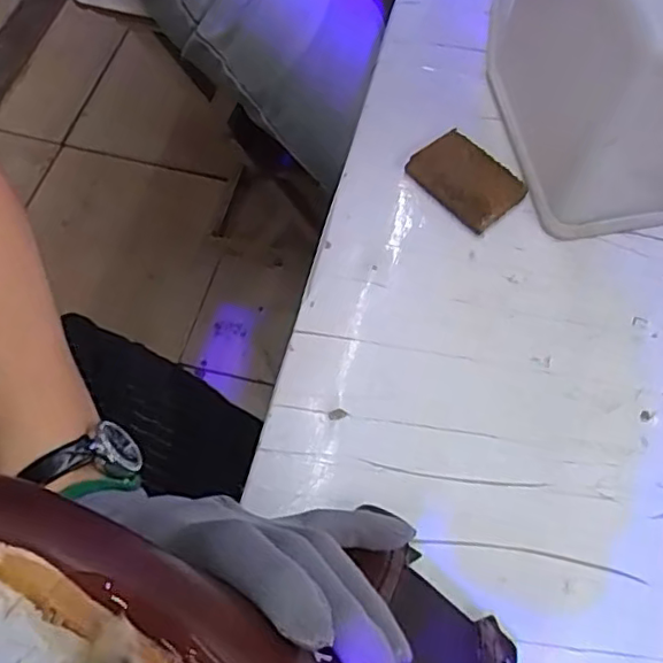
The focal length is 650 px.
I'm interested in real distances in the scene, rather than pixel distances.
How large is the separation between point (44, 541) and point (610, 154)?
32.0 cm

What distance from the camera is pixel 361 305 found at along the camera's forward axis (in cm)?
39.5

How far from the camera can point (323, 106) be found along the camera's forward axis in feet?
2.04

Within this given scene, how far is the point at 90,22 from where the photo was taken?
1.37 metres

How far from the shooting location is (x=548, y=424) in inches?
14.35

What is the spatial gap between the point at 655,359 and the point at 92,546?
324 mm

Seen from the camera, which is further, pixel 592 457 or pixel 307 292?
pixel 307 292

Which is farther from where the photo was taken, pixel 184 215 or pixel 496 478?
pixel 184 215

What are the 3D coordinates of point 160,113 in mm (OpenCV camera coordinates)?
(-357, -463, 1376)

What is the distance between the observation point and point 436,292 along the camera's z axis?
39.5 cm

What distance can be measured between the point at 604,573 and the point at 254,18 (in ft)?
1.83

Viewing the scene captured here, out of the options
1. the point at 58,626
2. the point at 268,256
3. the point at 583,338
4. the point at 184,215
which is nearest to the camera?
the point at 58,626

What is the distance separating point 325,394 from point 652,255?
230 mm

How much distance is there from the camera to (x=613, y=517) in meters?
0.35

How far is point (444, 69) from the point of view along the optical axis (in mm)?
472

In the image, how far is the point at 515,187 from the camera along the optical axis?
412 millimetres

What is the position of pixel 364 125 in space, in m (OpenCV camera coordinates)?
(0.024, -0.145, 0.446)

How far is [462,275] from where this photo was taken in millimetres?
398

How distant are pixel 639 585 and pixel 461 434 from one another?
118mm

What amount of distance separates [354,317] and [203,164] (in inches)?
42.54

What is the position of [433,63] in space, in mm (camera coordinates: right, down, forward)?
(79, -206, 475)

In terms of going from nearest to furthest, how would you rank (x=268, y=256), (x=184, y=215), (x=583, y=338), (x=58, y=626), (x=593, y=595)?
1. (x=58, y=626)
2. (x=593, y=595)
3. (x=583, y=338)
4. (x=268, y=256)
5. (x=184, y=215)

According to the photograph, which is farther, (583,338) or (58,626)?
(583,338)
